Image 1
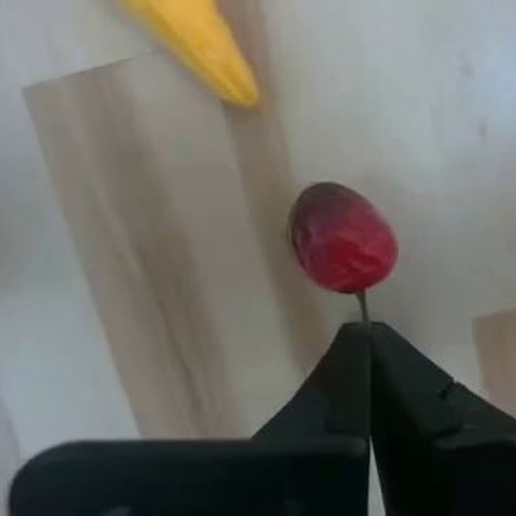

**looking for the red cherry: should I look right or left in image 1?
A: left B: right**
B

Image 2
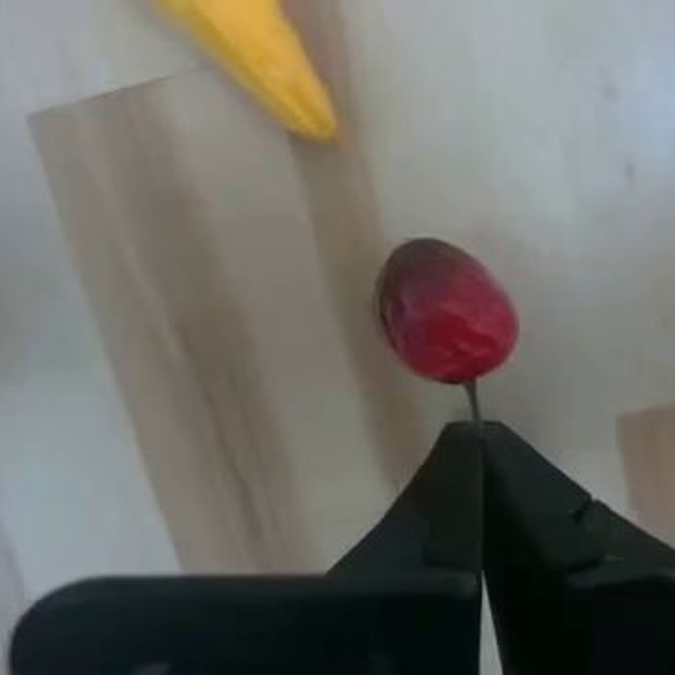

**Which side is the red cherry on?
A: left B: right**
B

